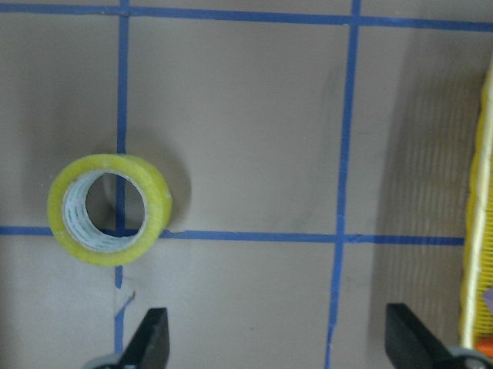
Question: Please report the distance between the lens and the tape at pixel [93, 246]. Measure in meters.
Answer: 0.349 meters

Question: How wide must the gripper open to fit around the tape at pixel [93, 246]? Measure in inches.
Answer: 4.5 inches

